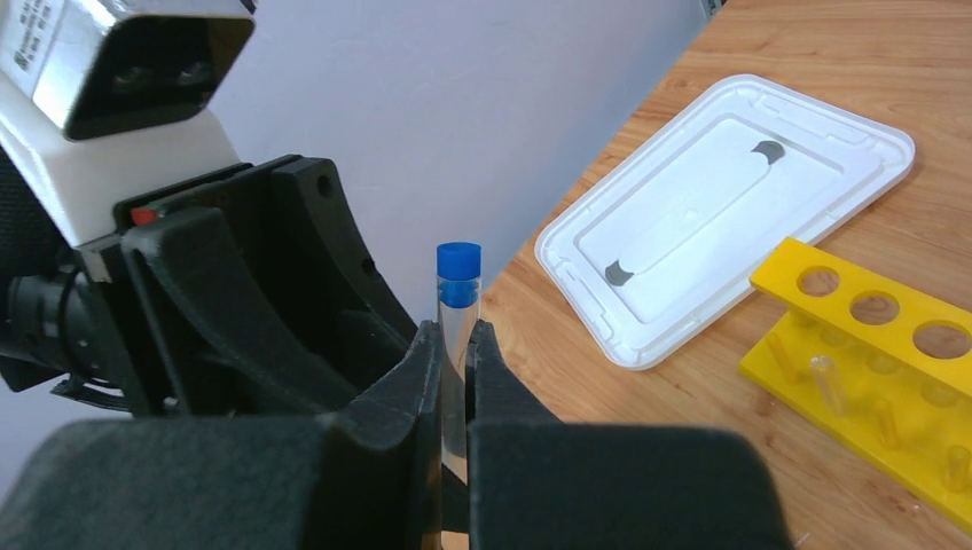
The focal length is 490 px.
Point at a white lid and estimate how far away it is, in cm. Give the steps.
Location: (683, 218)
Endpoints: (574, 308), (838, 109)
Span in pixels = √((838 - 574)² + (308 - 109)²) = 331 px
Physical span ≈ 29.9 cm
Depth = focal length × physical span / span in pixels = 490 × 29.9 / 331 = 44.3 cm
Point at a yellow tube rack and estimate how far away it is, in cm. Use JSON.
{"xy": [852, 367], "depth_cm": 32.7}
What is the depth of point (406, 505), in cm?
5.4
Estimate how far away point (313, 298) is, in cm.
16.9
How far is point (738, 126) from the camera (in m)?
0.501
